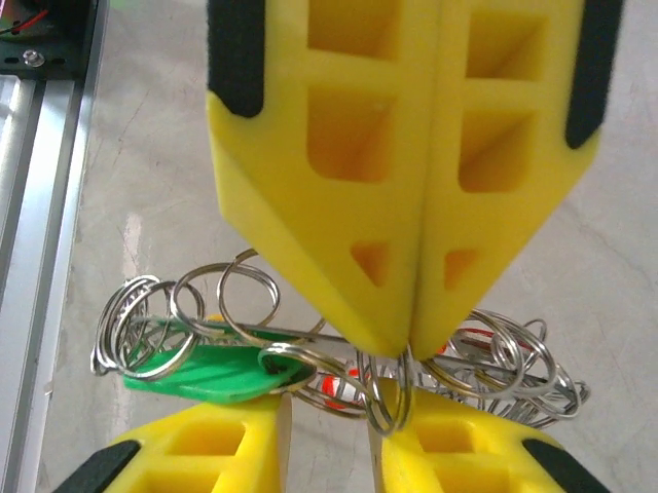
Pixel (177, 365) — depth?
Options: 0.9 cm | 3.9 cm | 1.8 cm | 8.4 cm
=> 8.4 cm
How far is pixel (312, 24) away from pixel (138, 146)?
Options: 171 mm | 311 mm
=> 311 mm
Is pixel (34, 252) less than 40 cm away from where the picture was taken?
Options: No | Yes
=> Yes
